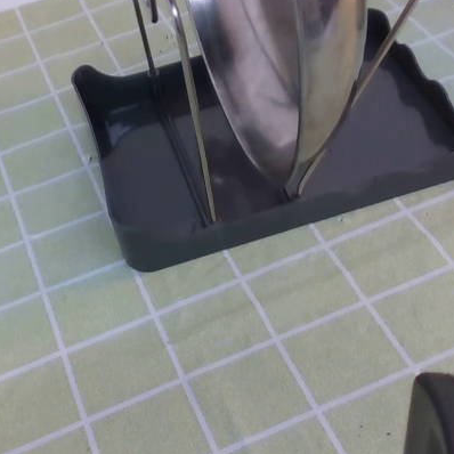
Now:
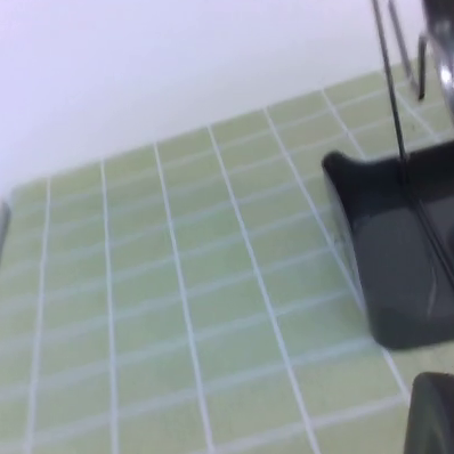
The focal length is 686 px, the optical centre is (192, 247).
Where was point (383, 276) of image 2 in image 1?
[136, 196]
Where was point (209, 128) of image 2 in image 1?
out of view
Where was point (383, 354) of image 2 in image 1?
[134, 275]
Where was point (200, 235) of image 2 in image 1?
out of view
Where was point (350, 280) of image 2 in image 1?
[105, 201]
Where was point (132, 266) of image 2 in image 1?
out of view
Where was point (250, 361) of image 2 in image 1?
[5, 291]
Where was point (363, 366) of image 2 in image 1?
[115, 288]
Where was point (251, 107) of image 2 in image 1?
[1, 7]
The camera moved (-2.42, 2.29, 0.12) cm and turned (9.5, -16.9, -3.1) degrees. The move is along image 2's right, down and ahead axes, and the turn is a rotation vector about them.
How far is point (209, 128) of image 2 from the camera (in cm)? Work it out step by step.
In image 1: out of view, so can't triangulate
Depth ≈ 61.4 cm
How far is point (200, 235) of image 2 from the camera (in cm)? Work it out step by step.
In image 1: out of view, so can't triangulate
Depth ≈ 49.6 cm
